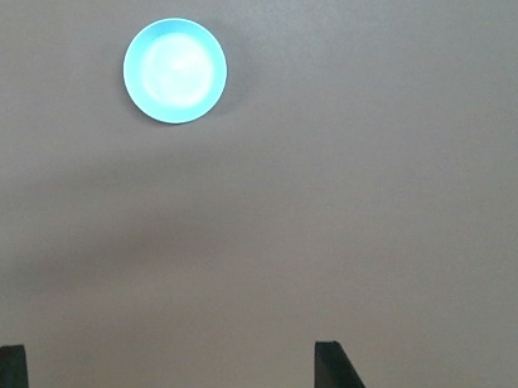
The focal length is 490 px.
The blue bowl at x=174, y=72 is roughly 5 inches across.
By my estimate, the blue bowl at x=174, y=72 is 24 inches from the camera.
